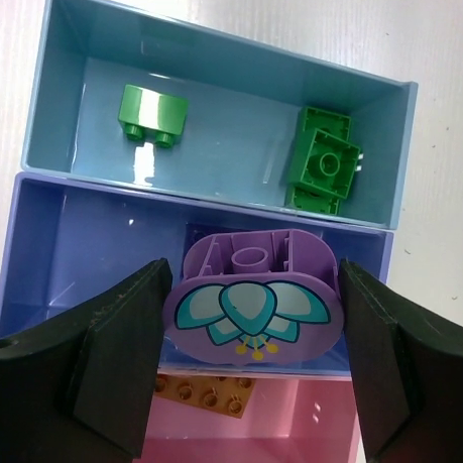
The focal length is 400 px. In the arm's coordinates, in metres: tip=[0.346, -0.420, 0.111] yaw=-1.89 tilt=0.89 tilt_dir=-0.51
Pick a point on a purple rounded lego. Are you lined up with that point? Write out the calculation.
Purple rounded lego: at (253, 317)
Where the gripper would land, going straight down: (254, 270)
Gap right in the picture ≈ -0.003 m
Gap up in the picture ≈ -0.014 m
Picture right, in the arm's axes = (cos(yaw), sin(yaw)) = (cos(-1.89), sin(-1.89)) = (-0.314, -0.949)
Picture up, in the arm's axes = (-sin(yaw), cos(yaw)) = (0.949, -0.314)
Move = gap right · picture right + gap up · picture up = -0.003 · (-0.314, -0.949) + (-0.014) · (0.949, -0.314) = (-0.012, 0.007) m
Target = tip + move = (0.346, -0.420) + (-0.012, 0.007) = (0.334, -0.413) m
Distance to move = √((-0.012)² + 0.007²) = 0.014 m
Lined up (within 0.02 m)? 0.014 < 0.02, so yes
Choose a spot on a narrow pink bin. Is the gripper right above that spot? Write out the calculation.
Narrow pink bin: at (288, 434)
Where the gripper would land, going straight down: (254, 270)
Gap right in the picture ≈ 0.040 m
Gap up in the picture ≈ -0.123 m
Picture right, in the arm's axes = (cos(yaw), sin(yaw)) = (cos(-1.89), sin(-1.89)) = (-0.314, -0.949)
Picture up, in the arm's axes = (-sin(yaw), cos(yaw)) = (0.949, -0.314)
Move = gap right · picture right + gap up · picture up = 0.040 · (-0.314, -0.949) + (-0.123) · (0.949, -0.314) = (-0.129, 0.001) m
Target = tip + move = (0.346, -0.420) + (-0.129, 0.001) = (0.217, -0.419) m
Distance to move = √((-0.129)² + 0.001²) = 0.129 m
Lined up (within 0.02 m)? 0.129 ≥ 0.02, so no
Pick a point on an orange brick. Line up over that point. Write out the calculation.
Orange brick: at (203, 392)
Where the gripper would land, going straight down: (254, 270)
Gap right in the picture ≈ -0.015 m
Gap up in the picture ≈ -0.084 m
Picture right, in the arm's axes = (cos(yaw), sin(yaw)) = (cos(-1.89), sin(-1.89)) = (-0.314, -0.949)
Picture up, in the arm's axes = (-sin(yaw), cos(yaw)) = (0.949, -0.314)
Move = gap right · picture right + gap up · picture up = -0.015 · (-0.314, -0.949) + (-0.084) · (0.949, -0.314) = (-0.075, 0.041) m
Target = tip + move = (0.346, -0.420) + (-0.075, 0.041) = (0.271, -0.379) m
Distance to move = √((-0.075)² + 0.041²) = 0.085 m
Lined up to begin with (within 0.02 m)? 0.085 ≥ 0.02, so no
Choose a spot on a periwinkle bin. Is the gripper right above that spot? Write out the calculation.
Periwinkle bin: at (68, 252)
Where the gripper would land, going straight down: (254, 270)
Gap right in the picture ≈ -0.088 m
Gap up in the picture ≈ 0.002 m
Picture right, in the arm's axes = (cos(yaw), sin(yaw)) = (cos(-1.89), sin(-1.89)) = (-0.314, -0.949)
Picture up, in the arm's axes = (-sin(yaw), cos(yaw)) = (0.949, -0.314)
Move = gap right · picture right + gap up · picture up = -0.088 · (-0.314, -0.949) + 0.002 · (0.949, -0.314) = (0.030, 0.083) m
Target = tip + move = (0.346, -0.420) + (0.030, 0.083) = (0.376, -0.337) m
Distance to move = √(0.030² + 0.083²) = 0.088 m
Lined up (within 0.02 m)? 0.088 ≥ 0.02, so no
